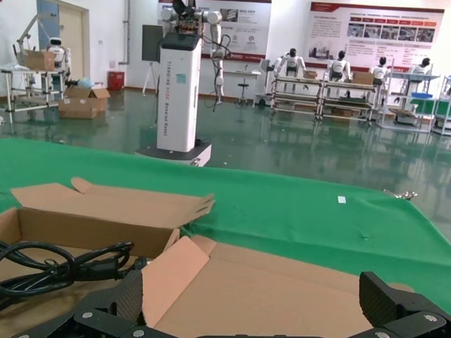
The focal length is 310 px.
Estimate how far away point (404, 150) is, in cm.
429.5
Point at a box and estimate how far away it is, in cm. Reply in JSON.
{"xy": [37, 61], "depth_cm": 461.6}
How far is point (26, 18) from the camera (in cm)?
497.1
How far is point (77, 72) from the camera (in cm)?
606.0
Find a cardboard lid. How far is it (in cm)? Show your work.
Location: (135, 207)
Endpoints: (13, 189), (205, 214)
Apparent size = sqrt((205 - 13)**2 + (214 - 189)**2) = 194 px
Actual size ~ 32.8 cm
Distance = focal length * actual size / apparent size = 310 * 32.8 / 194 = 52.4 cm
